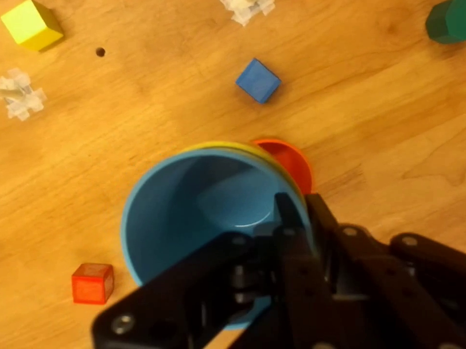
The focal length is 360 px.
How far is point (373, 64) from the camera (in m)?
0.348
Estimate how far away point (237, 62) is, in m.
0.353
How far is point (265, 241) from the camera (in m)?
0.130
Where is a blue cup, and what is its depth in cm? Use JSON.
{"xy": [202, 197], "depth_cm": 20.3}
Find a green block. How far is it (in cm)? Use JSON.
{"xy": [458, 21], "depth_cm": 30.0}
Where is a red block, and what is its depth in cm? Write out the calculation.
Position in the image: (93, 277)
Edge pixels: (72, 283), (113, 283)
Apparent span = 113 - 72 = 41 px
True span ~ 4.5 cm
Distance = focal length * true span / apparent span = 360 * 4.5 / 41 = 39.5 cm
